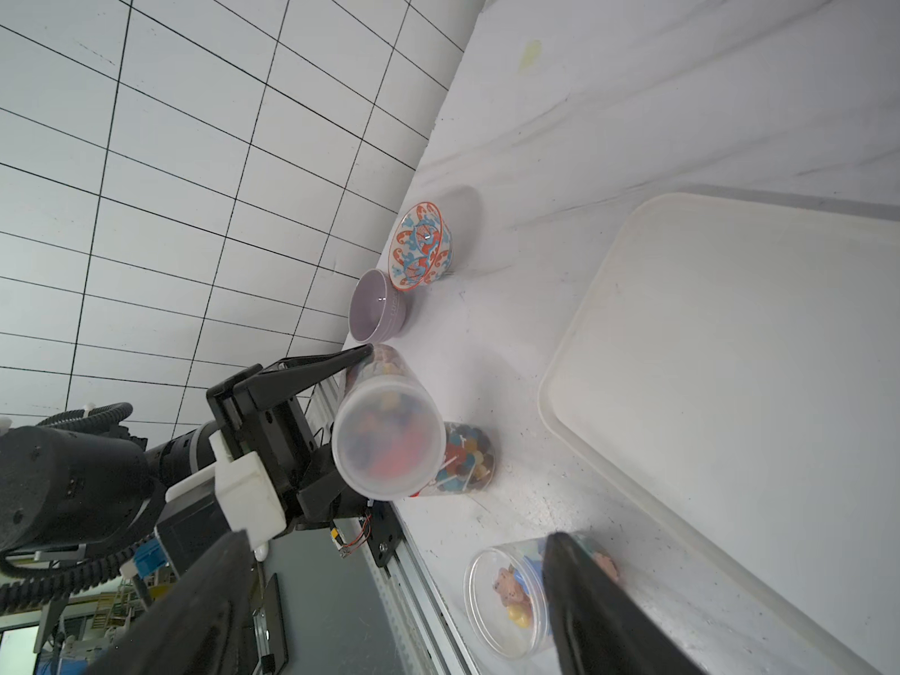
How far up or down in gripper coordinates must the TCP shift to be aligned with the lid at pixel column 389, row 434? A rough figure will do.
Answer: down 30 mm
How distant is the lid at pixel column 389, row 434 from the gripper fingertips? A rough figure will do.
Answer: 84 mm
